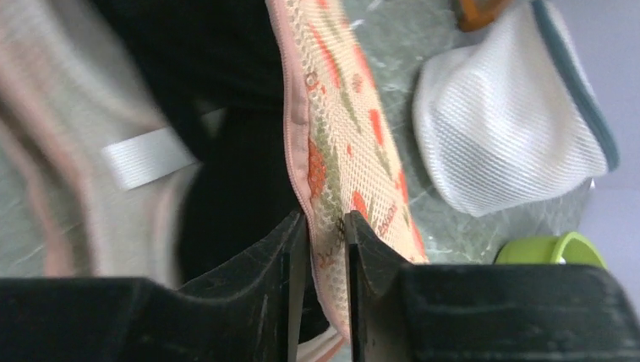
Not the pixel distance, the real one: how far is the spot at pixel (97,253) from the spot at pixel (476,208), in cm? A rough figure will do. Roughly 28 cm.
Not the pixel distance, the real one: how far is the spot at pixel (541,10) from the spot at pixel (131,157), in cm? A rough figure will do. Roughly 30 cm.
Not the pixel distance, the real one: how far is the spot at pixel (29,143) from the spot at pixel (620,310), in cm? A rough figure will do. Roughly 21 cm.
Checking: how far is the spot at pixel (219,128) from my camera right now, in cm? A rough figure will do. Roughly 21 cm.
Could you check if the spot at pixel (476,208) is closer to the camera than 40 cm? Yes.
